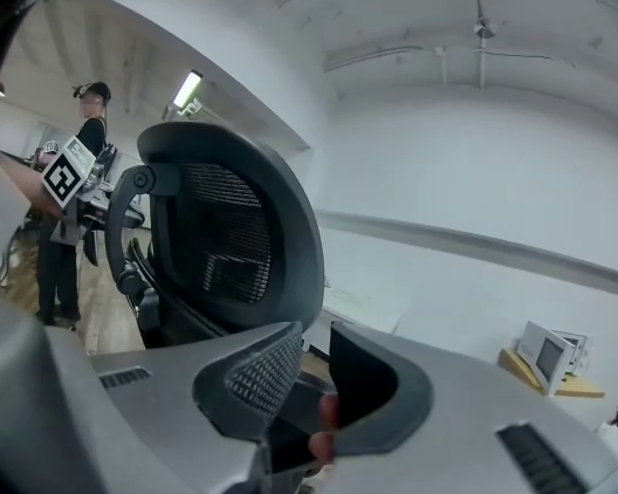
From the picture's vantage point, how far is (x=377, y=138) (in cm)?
153.0

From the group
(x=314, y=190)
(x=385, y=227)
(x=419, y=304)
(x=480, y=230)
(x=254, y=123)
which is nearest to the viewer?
(x=480, y=230)

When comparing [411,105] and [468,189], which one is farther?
[411,105]

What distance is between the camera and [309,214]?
0.142 m

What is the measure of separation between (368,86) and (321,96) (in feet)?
2.010

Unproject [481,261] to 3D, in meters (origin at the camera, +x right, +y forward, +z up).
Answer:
(1.327, 1.017, -0.131)

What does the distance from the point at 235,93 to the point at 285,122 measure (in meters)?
0.520

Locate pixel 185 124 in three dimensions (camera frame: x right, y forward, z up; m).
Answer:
(-0.092, 0.099, 0.088)

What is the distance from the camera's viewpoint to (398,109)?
142.2 cm

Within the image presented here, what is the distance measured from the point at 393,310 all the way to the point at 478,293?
69.8 cm

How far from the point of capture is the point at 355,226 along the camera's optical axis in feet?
5.602

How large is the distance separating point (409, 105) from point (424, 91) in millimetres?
269

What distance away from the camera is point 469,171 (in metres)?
1.006

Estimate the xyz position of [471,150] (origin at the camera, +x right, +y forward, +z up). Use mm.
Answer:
(1325, 998, 786)

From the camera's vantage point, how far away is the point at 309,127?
1.687 m

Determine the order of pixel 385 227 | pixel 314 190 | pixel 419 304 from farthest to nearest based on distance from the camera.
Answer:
pixel 314 190 > pixel 385 227 > pixel 419 304

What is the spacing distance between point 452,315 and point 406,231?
0.796m

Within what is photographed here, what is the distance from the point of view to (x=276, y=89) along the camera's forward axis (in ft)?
4.179

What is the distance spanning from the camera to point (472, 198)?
0.992m

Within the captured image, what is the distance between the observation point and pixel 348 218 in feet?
5.788

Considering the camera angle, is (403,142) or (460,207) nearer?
(460,207)

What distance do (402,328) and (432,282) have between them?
0.458m

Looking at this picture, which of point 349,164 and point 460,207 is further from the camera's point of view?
point 349,164
